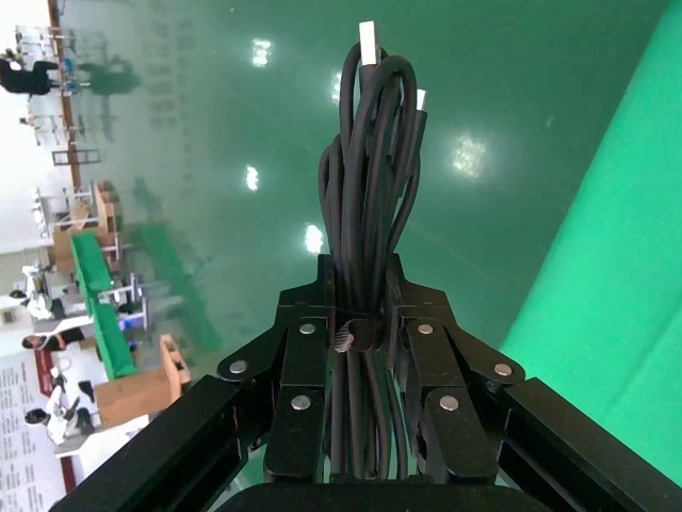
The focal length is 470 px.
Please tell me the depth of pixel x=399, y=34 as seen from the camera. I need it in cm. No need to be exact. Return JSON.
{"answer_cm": 54}
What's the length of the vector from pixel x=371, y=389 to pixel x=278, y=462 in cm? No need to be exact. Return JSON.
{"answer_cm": 8}
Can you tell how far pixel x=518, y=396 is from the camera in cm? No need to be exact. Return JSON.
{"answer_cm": 10}
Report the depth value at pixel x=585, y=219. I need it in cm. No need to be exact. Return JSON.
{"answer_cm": 42}
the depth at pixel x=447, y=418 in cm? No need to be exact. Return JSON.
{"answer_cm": 9}
